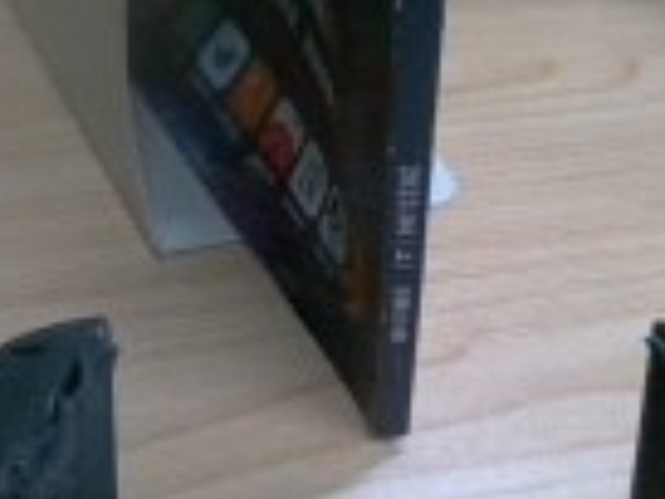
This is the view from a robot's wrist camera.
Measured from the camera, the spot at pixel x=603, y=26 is 348 mm away.
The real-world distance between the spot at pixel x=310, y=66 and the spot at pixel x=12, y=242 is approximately 68 mm.
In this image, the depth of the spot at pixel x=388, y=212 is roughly 155 mm.
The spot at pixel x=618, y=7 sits 361 mm from the camera.
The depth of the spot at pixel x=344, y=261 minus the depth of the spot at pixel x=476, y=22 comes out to -135 mm.
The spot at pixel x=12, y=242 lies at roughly 210 mm from the camera.
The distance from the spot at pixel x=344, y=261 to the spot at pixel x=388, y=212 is 38 mm.
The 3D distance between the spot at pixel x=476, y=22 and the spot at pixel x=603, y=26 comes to 48 mm.
